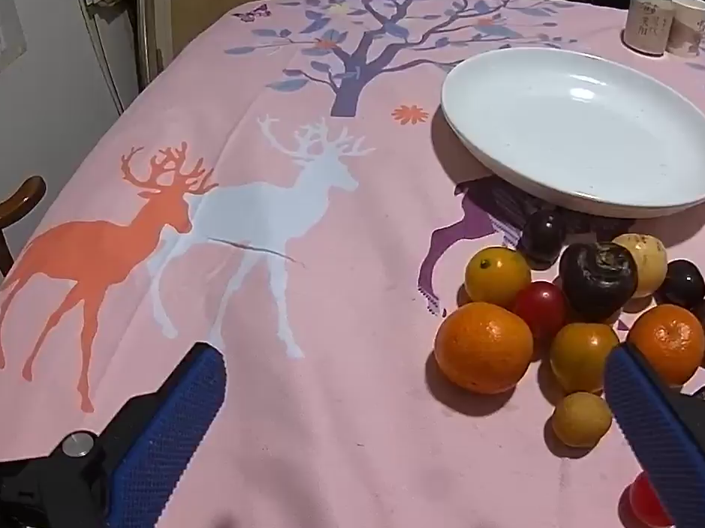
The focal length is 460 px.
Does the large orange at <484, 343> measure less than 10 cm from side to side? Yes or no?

Yes

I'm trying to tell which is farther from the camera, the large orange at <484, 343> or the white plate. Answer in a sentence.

Of the large orange at <484, 343> and the white plate, the one farther from the camera is the white plate.

